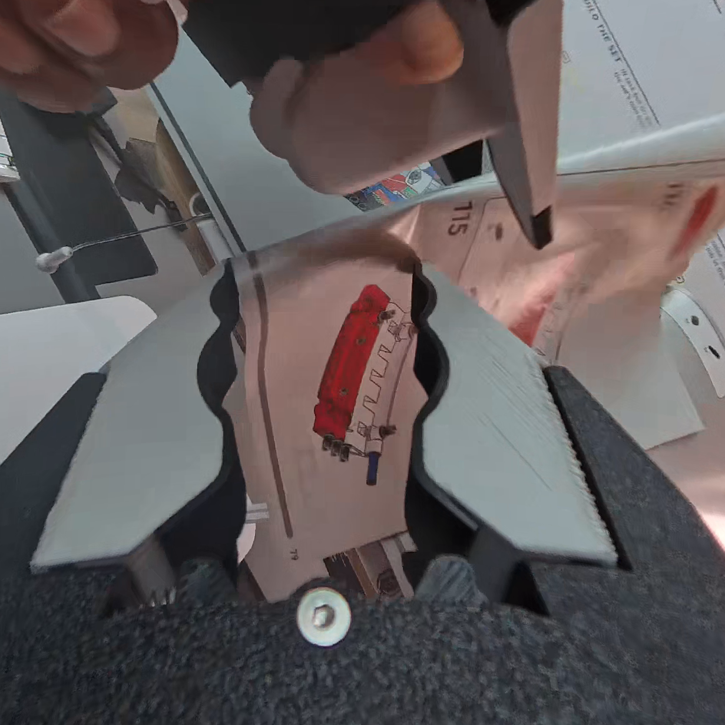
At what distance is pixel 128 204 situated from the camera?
1.369 ft

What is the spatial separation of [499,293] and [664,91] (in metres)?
0.197

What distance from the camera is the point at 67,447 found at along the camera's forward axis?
0.074 metres

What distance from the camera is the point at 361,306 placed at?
14.2 centimetres

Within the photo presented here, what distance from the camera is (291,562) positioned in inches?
17.35

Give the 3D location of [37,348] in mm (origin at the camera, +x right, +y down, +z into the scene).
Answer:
(-204, -10, 281)

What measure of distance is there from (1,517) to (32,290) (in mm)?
296

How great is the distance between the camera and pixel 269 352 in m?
0.139

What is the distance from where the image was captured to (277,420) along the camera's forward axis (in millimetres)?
154

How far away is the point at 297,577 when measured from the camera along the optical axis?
441 millimetres

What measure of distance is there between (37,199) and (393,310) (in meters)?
0.325

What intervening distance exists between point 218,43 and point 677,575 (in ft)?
0.393

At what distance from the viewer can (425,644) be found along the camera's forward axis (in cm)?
5.4

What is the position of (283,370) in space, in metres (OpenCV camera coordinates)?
(-0.025, 0.001, 0.145)

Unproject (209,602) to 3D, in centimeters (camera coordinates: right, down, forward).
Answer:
(-1.8, 2.7, 5.7)

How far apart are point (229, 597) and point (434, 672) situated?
0.024 metres

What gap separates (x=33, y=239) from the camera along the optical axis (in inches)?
12.28
